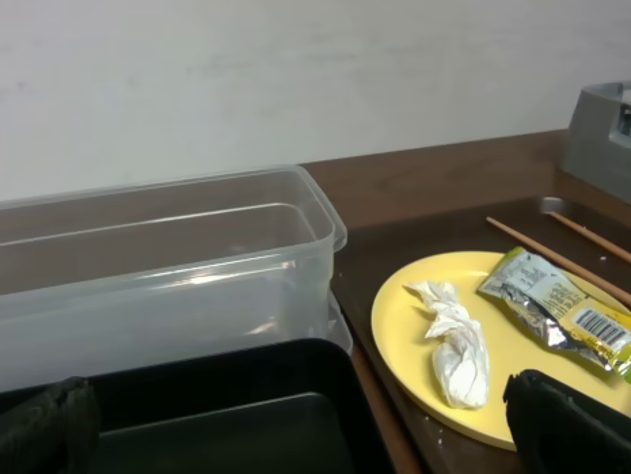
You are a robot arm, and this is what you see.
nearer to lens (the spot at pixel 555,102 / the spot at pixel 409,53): The spot at pixel 409,53
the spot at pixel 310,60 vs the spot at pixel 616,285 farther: The spot at pixel 310,60
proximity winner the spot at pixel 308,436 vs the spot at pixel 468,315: The spot at pixel 308,436
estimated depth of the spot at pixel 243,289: 25 centimetres
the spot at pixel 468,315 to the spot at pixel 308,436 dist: 14 centimetres
